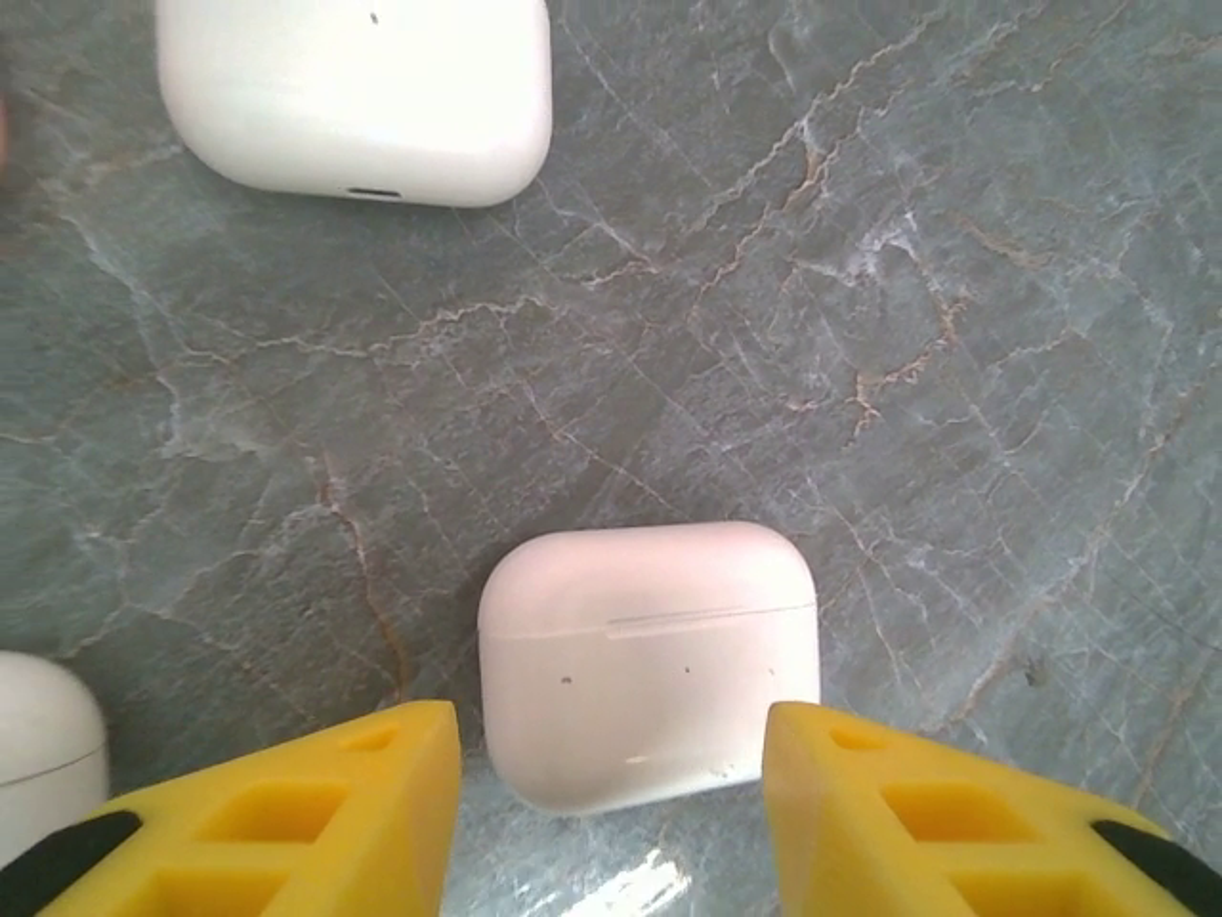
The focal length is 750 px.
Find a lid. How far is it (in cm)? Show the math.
Pixel: (701, 572)
Edges: (486, 589), (806, 566)
Size in pixels = √((806 - 486)² + (589 - 566)²) = 321 px
Physical size ≈ 5.5 cm
Distance from the camera = focal length · physical size / size in pixels = 750 · 5.5 / 321 = 12.9 cm
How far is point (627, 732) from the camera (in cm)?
11.5
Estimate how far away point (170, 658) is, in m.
0.11
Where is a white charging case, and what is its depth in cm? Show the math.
Pixel: (379, 100)
Edges: (167, 103), (550, 103)
Size in pixels = 550 - 167 = 383 px
Physical size ≈ 5.7 cm
Distance from the camera = focal length · physical size / size in pixels = 750 · 5.7 / 383 = 11.2 cm
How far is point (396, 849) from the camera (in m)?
0.07
